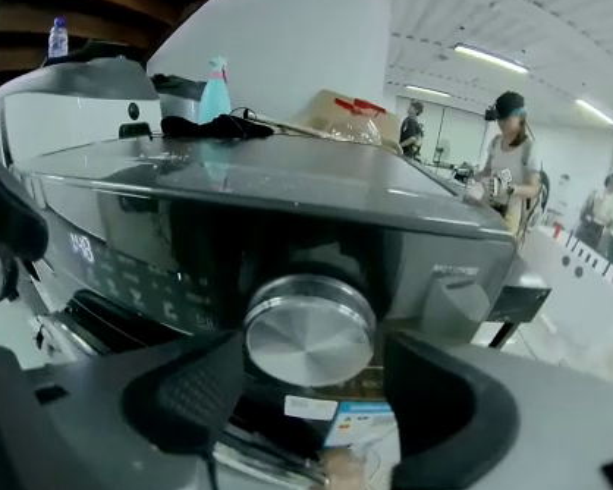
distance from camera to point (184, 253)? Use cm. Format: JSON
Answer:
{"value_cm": 10.5}
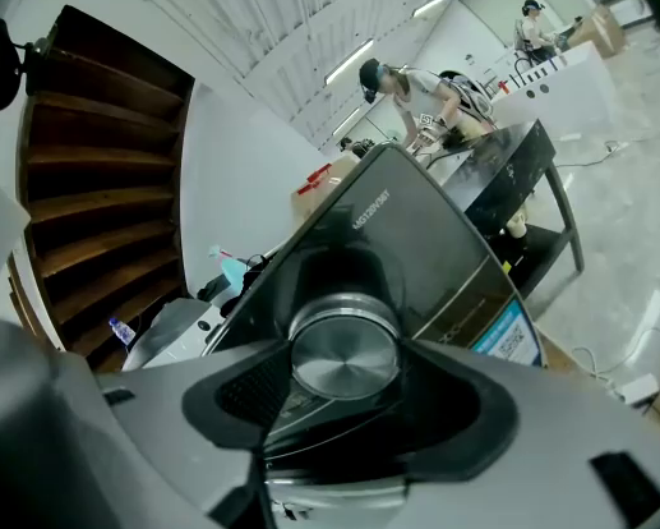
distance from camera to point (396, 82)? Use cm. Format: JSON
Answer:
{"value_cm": 75.9}
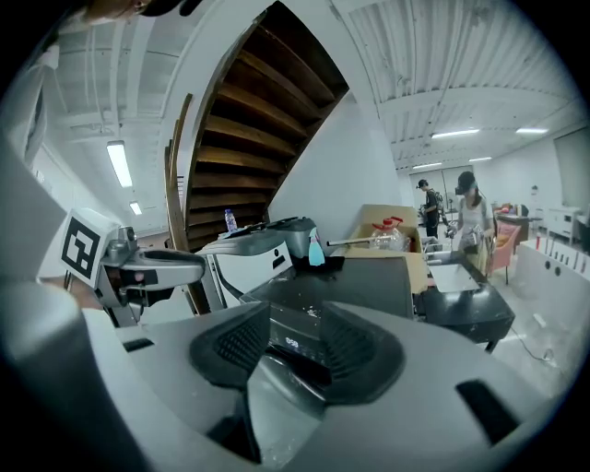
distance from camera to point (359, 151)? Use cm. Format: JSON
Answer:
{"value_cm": 136.4}
